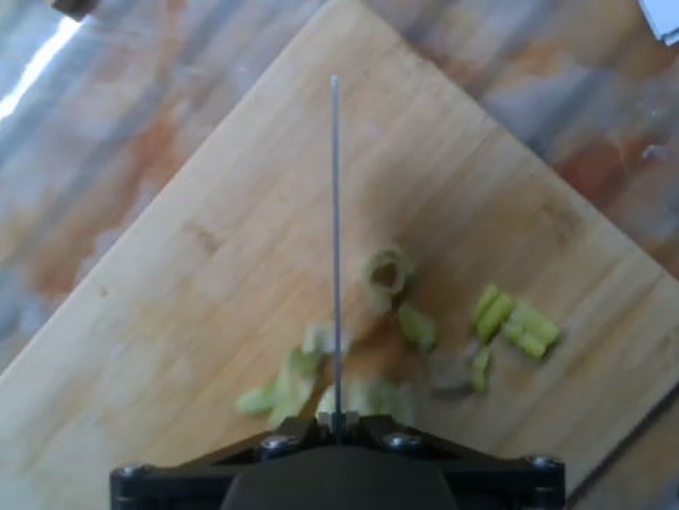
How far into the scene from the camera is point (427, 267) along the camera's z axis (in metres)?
0.294

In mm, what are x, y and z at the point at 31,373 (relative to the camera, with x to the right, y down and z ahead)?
(-147, 56, 310)

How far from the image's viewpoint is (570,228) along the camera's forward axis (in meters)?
0.289

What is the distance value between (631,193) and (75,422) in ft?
0.938

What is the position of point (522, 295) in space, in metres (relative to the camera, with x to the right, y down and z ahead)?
(0.084, 0.018, 0.291)

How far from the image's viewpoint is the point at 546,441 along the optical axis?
0.293 meters

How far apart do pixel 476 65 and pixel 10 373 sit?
26.7 cm

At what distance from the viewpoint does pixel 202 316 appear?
0.302m

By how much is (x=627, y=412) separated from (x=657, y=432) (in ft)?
0.096

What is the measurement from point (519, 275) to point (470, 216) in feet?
0.116

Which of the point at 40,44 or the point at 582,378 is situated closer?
the point at 582,378

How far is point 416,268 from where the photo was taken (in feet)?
0.966

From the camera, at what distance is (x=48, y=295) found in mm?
326

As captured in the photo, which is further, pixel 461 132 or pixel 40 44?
pixel 40 44

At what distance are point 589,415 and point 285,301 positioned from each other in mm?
149

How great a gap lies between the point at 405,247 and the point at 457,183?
38 mm

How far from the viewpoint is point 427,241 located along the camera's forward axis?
0.293 metres

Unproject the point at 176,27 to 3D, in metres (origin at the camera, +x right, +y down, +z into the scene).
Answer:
(-0.080, -0.111, 0.315)

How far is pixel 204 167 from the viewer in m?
0.300

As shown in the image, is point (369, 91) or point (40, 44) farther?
point (40, 44)

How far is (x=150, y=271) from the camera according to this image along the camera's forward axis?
303 mm
